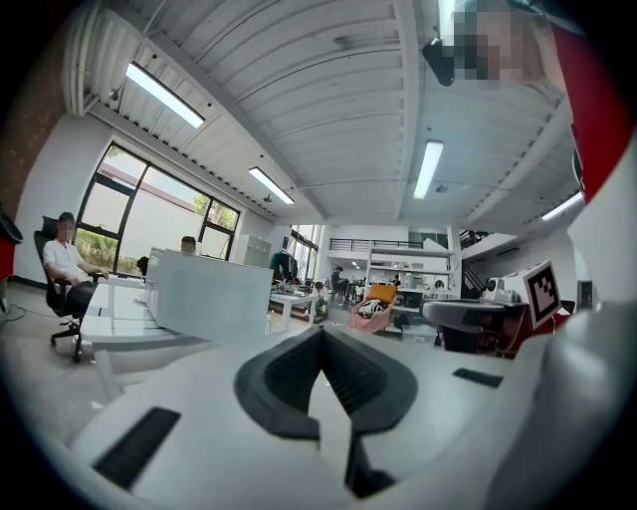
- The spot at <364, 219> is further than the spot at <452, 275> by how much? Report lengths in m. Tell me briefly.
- I'd say 1.13 m.
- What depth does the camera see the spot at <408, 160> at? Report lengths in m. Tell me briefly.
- Depth: 1.64 m.
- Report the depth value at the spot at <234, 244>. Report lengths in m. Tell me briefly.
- Maybe 3.64 m.
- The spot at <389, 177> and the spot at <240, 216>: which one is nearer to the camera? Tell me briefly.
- Should be the spot at <389, 177>.
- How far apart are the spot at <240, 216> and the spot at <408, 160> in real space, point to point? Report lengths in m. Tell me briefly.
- Just about 3.94 m.
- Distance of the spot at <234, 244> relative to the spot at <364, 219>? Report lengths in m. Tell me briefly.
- approx 3.44 m
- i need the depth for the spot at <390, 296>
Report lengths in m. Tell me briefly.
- Looks like 2.37 m.
